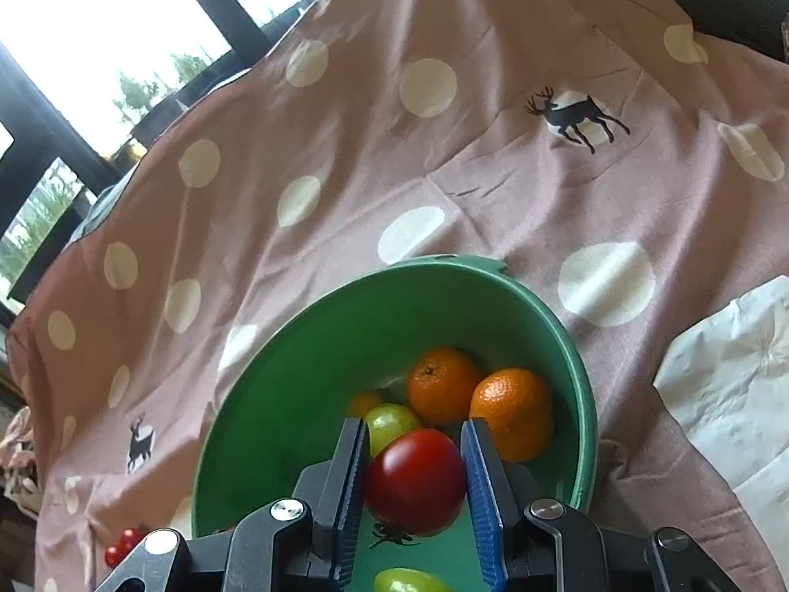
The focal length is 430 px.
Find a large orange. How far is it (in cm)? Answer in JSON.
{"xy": [511, 399], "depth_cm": 18.7}
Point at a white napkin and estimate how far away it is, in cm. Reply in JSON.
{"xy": [767, 387], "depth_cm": 15.9}
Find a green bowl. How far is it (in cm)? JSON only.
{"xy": [362, 337], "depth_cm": 25.1}
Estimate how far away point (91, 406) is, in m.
0.54
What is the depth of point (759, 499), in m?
0.13
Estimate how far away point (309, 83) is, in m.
0.47
